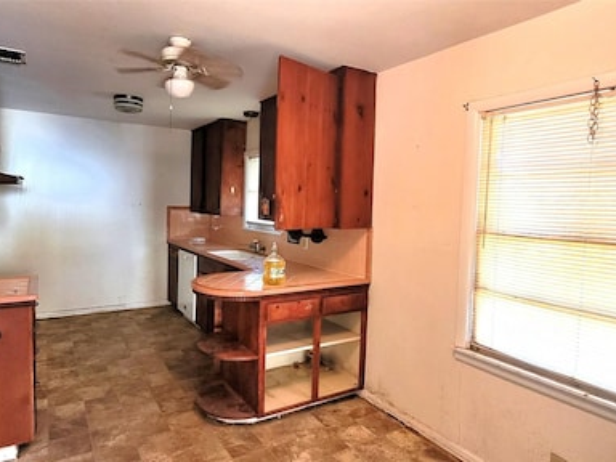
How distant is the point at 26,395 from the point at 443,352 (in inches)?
88.5

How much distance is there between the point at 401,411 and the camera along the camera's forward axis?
2.64m

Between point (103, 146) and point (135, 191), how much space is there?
24.3 inches

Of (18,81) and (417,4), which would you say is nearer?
(417,4)

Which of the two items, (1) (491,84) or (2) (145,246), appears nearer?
(1) (491,84)

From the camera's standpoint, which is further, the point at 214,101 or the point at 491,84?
the point at 214,101

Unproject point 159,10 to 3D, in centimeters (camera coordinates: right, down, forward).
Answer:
(-68, -101, 183)

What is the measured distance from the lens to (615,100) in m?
1.76

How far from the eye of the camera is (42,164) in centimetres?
415

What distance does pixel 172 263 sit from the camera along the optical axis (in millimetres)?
4970

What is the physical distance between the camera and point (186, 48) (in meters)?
2.23

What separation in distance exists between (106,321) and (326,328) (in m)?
2.59

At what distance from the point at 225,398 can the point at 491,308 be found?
5.66 feet

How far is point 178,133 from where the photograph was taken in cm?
501

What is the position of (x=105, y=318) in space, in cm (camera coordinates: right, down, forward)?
(-226, 97, 440)

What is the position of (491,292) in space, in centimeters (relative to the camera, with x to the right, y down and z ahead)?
(93, 32, 221)

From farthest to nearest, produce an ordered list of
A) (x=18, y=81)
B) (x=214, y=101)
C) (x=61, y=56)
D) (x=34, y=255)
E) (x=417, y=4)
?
(x=34, y=255) → (x=214, y=101) → (x=18, y=81) → (x=61, y=56) → (x=417, y=4)

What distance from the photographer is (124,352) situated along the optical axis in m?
3.51

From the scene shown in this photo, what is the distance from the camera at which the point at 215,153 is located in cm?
440

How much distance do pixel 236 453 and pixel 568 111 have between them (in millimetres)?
2308

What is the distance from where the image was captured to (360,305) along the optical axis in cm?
290

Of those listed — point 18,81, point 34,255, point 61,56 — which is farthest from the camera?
point 34,255

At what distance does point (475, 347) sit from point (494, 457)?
0.53 metres
